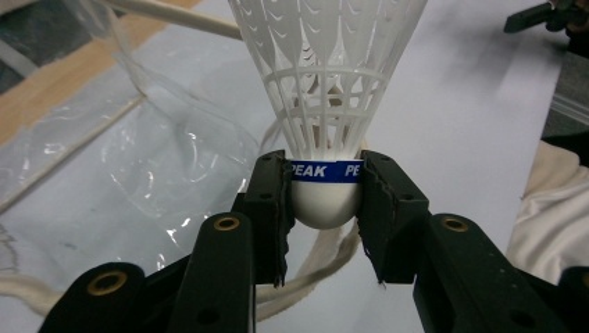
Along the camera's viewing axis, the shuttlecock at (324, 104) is 8.4 centimetres out.
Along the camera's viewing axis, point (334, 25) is 7.3 centimetres out.
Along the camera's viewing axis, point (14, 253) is 26.8 centimetres out.
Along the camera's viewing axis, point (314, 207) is 9.5 centimetres out.
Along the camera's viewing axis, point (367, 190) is 9.4 centimetres out.
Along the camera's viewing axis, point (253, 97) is 37.0 centimetres out.
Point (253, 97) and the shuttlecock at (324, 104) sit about 30.0 centimetres from each other.
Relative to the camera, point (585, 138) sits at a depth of 43.1 centimetres.
